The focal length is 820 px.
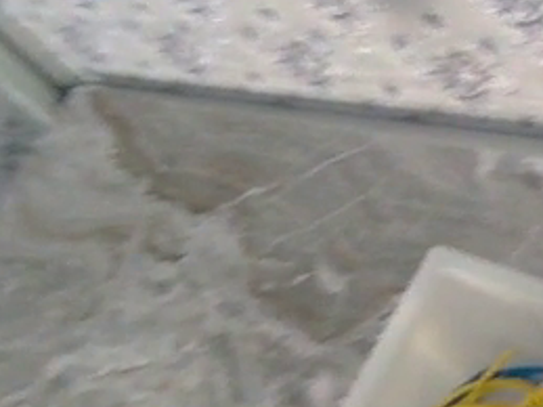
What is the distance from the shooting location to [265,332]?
486mm

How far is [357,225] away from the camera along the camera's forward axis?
1.615 feet

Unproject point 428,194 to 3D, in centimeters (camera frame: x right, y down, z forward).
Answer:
(9.2, -0.6, 47.6)

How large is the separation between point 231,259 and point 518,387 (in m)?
0.240

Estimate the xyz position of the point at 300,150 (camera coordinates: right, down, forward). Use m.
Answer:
(0.021, -0.035, 0.552)

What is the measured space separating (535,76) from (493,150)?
0.055 metres

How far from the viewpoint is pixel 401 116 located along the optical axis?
0.527 meters

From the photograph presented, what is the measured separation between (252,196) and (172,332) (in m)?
0.103

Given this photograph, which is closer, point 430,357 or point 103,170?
point 430,357

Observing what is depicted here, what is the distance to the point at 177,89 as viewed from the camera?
666mm

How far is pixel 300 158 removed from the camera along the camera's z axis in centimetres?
54.8

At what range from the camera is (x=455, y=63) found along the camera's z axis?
1.501 ft

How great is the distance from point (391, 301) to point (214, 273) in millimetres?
131

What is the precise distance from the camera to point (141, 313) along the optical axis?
0.549m

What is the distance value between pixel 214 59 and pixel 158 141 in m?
0.078

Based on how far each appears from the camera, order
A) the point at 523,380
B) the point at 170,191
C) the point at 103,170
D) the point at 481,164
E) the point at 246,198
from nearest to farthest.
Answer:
the point at 523,380, the point at 481,164, the point at 246,198, the point at 170,191, the point at 103,170

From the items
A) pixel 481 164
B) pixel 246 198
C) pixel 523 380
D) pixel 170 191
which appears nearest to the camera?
pixel 523 380

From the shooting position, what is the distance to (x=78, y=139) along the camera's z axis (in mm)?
692

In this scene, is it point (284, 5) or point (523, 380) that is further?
point (284, 5)

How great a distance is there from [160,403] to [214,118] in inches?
8.52

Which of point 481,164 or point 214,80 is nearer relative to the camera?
point 481,164

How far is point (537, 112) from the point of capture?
45.6cm

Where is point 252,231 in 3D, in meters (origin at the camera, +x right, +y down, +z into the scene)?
(-0.011, 0.019, 0.536)
